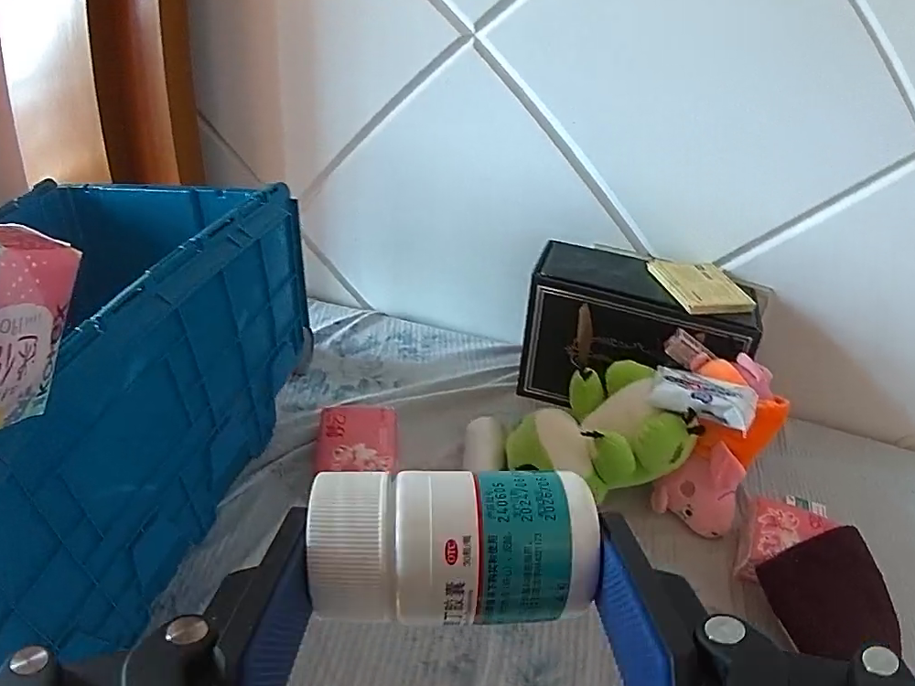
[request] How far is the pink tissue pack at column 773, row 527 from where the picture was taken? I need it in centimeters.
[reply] 51.0 cm.
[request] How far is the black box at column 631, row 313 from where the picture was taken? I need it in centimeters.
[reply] 62.0 cm.
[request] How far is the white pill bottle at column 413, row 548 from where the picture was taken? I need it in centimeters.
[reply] 10.4 cm.
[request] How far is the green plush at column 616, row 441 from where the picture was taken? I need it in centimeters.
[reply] 50.3 cm.
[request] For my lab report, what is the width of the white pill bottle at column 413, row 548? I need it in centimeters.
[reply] 3.2 cm.
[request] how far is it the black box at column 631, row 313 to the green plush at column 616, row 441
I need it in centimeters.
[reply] 18.5 cm.
